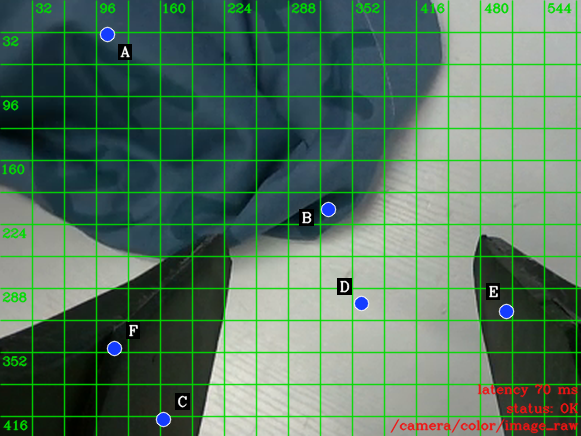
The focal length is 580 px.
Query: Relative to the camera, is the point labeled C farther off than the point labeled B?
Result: No
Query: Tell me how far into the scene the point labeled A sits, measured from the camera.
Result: 261 mm
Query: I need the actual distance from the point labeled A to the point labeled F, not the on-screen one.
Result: 210 mm
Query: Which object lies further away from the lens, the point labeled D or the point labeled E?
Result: The point labeled D
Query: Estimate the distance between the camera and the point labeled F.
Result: 86 mm
